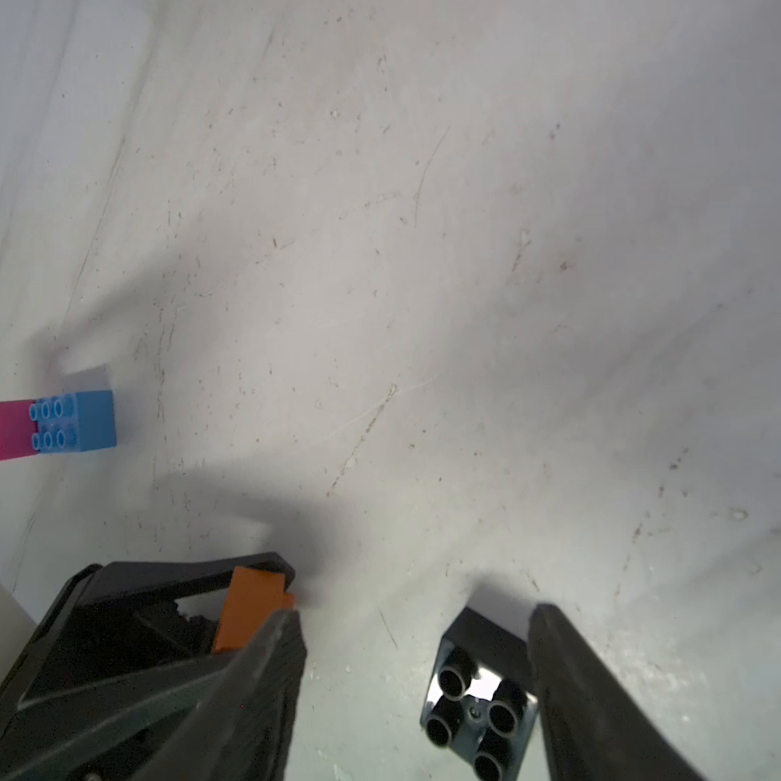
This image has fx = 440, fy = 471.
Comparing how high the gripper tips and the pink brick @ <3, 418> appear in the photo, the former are lower.
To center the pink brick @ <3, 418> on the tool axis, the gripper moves 23.6 cm to the left and 4.3 cm down.
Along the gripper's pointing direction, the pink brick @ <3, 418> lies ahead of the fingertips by 15.3 cm.
